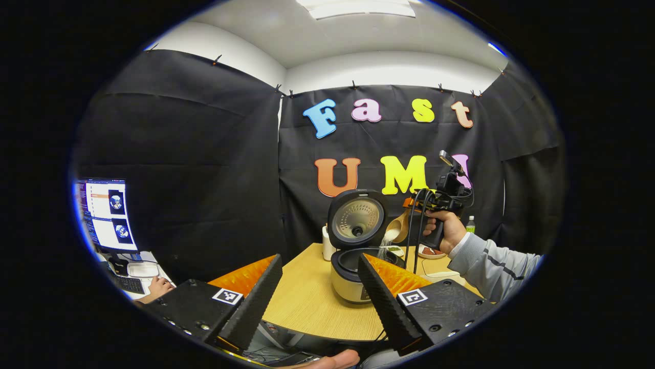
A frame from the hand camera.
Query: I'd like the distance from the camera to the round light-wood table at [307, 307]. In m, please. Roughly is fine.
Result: approximately 0.36 m
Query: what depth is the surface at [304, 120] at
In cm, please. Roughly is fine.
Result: approximately 119 cm
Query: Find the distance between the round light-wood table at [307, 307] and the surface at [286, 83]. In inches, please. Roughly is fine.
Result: approximately 100 in
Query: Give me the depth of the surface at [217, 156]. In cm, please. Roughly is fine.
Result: approximately 74 cm
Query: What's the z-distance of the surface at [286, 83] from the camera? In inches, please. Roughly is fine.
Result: approximately 71 in
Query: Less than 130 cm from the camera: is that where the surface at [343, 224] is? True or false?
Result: true
